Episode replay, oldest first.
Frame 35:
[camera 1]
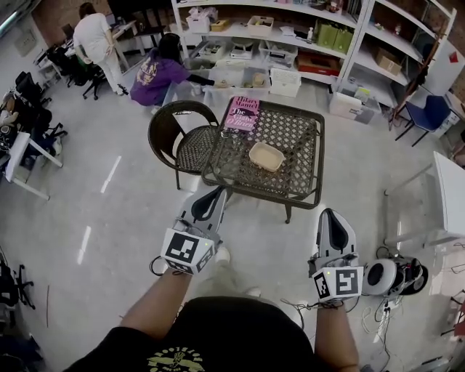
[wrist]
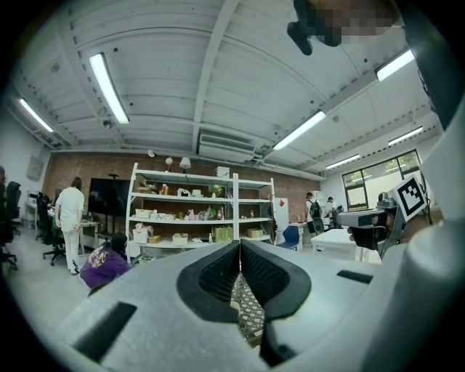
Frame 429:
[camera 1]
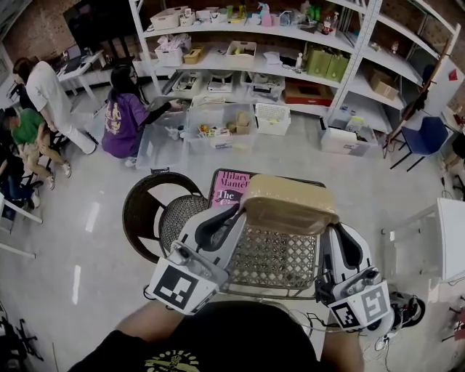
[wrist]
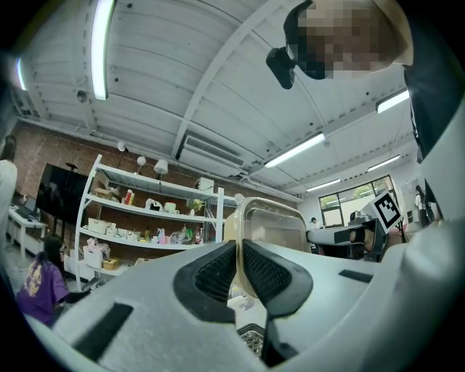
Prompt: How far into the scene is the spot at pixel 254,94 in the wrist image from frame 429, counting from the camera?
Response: 1.20 m

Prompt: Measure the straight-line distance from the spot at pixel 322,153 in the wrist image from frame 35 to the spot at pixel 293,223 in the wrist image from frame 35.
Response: 2.54 m

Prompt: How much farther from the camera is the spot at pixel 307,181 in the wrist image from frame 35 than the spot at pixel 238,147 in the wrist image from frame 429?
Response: 2.38 m

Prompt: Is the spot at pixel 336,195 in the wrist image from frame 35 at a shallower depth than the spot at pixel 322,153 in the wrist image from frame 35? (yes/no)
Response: no

